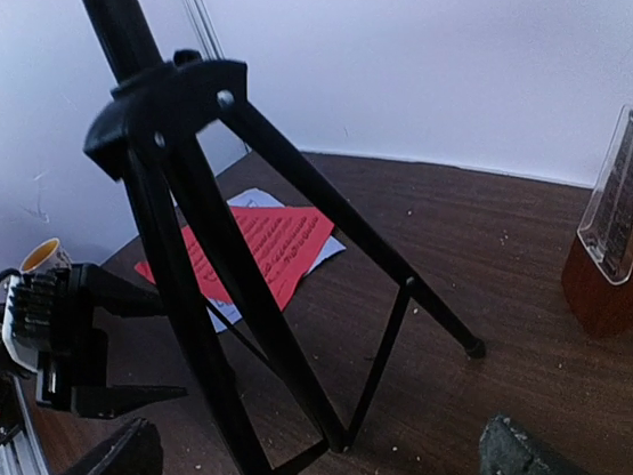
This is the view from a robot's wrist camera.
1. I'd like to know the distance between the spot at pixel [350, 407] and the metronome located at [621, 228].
28.0cm
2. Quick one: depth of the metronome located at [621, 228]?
24.9cm
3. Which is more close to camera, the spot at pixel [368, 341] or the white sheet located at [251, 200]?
the spot at pixel [368, 341]
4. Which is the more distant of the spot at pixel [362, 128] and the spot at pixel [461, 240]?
the spot at pixel [362, 128]
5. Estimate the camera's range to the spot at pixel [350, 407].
32.4cm
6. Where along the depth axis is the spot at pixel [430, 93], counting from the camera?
57.1cm
